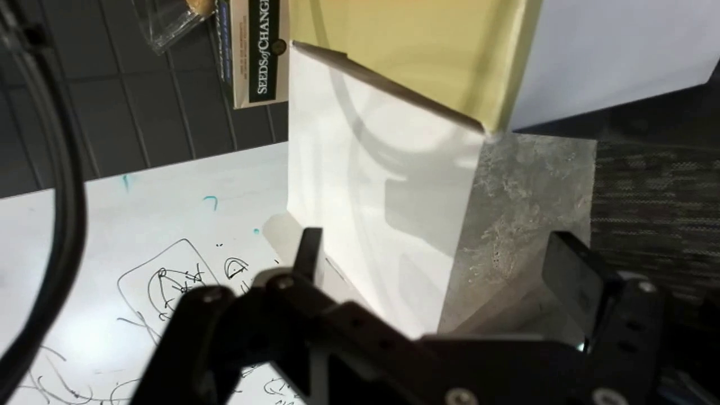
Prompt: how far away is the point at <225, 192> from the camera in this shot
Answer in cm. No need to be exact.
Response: Its depth is about 64 cm.

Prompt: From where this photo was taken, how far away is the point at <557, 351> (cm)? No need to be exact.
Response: The camera is 9 cm from the point at <557, 351>.

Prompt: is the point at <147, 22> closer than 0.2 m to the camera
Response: no

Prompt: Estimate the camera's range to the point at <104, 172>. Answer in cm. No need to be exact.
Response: The camera is 43 cm from the point at <104, 172>.

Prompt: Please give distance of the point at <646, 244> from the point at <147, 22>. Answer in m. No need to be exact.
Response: About 1.27 m, straight-line.

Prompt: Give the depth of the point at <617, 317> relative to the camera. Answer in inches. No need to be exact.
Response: The depth is 4 in.

